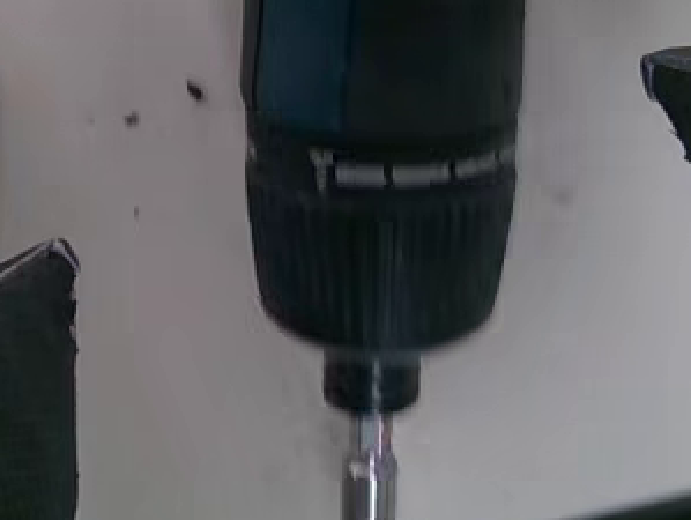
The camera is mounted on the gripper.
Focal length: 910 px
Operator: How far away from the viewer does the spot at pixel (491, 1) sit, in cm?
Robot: About 11.8 cm.
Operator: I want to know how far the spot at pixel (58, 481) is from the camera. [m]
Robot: 0.089 m, roughly.
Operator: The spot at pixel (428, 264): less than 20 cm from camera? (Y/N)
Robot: Y
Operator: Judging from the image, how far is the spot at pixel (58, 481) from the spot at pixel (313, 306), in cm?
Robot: 5.1 cm or so.
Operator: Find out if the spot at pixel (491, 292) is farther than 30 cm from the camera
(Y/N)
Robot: N
